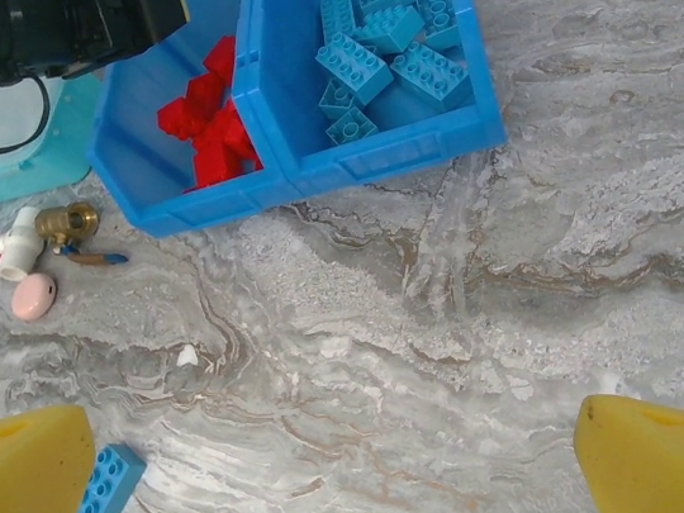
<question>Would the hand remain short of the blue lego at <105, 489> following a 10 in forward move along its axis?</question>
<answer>no</answer>
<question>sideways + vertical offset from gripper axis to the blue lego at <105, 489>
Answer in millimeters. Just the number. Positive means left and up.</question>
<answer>169, -259</answer>
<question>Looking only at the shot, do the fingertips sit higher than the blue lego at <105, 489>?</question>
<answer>yes</answer>
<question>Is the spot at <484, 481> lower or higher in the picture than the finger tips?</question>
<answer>lower</answer>
